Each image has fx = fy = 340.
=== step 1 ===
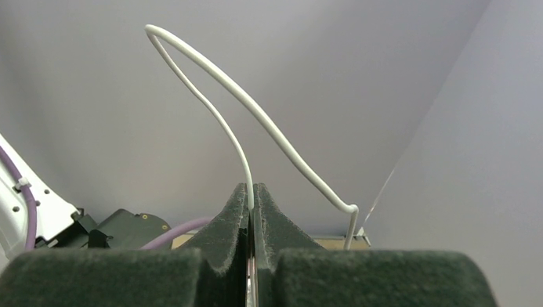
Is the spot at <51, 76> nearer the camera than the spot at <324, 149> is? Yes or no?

yes

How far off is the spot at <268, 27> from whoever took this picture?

629 mm

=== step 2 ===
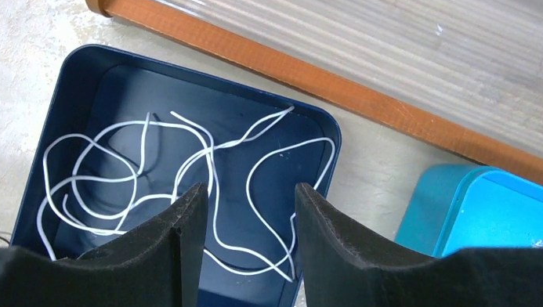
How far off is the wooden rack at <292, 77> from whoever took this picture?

248 mm

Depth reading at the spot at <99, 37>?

262 mm

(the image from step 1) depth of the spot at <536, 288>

553 mm

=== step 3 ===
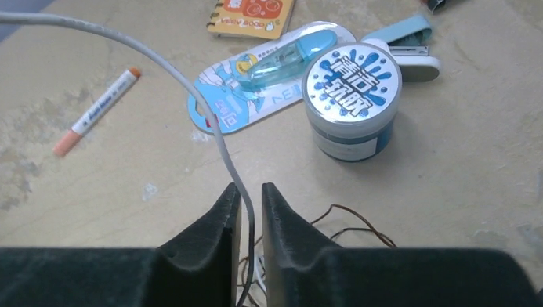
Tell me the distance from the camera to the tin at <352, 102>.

221 mm

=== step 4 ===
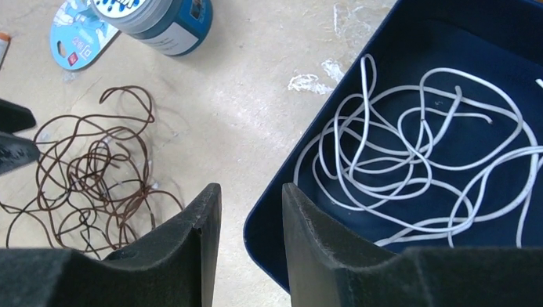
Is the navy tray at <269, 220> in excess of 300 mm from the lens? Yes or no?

no

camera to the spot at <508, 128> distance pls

205 mm

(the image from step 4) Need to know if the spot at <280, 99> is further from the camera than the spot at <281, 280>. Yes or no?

yes

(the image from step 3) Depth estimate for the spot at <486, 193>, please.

249 mm

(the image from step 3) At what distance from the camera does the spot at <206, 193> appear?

298 mm

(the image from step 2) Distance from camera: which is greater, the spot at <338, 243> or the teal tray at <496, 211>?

the teal tray at <496, 211>

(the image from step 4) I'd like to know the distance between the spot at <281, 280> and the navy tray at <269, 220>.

36 mm

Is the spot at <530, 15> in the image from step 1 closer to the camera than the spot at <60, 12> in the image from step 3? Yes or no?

no

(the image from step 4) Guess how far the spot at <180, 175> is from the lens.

281 mm

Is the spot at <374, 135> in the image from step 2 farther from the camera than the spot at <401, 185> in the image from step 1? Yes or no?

no

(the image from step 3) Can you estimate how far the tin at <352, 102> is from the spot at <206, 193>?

150 mm

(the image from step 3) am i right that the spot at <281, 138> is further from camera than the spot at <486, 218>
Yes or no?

yes

